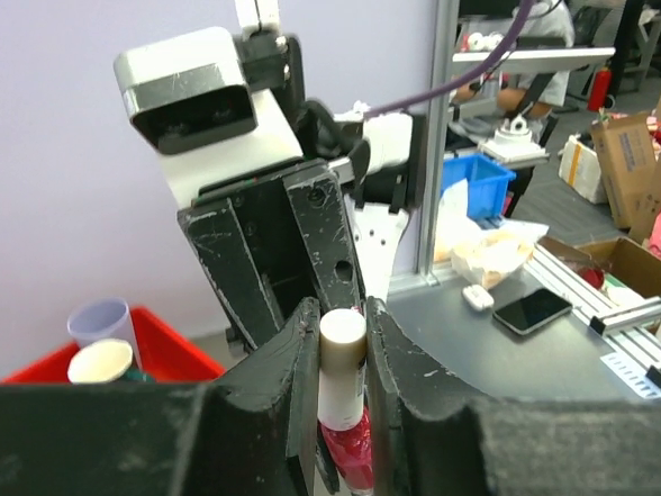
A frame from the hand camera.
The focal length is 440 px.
Is pixel (197,297) farther from the camera than pixel (298,324), or is it the other way around? Use a full sentence. Answer: From the camera's viewpoint, the farther of pixel (197,297) and pixel (298,324) is pixel (197,297).
Is pixel (523,225) farther from the camera than pixel (196,319), or is it the other way around? Use a full sentence. Answer: From the camera's viewpoint, the farther of pixel (523,225) and pixel (196,319) is pixel (523,225).
Is pixel (317,113) farther from the camera than pixel (242,98), or is it the other way around? Use a full sentence. Answer: From the camera's viewpoint, the farther of pixel (317,113) and pixel (242,98) is pixel (317,113).
How far is pixel (540,253) from me, looking through this camera? Use a full sentence. Answer: Relative to the camera, pixel (540,253) sits at a depth of 0.979 meters.
I'd like to know the distance between pixel (540,253) and pixel (196,319). Use a full sentence. Answer: A string stretched from pixel (540,253) to pixel (196,319) would measure 0.755 meters.
How long would a straight line from pixel (242,98) to pixel (523,225) be? Use a full sentence. Answer: Measured in 3D, the distance from pixel (242,98) to pixel (523,225) is 0.989 meters.
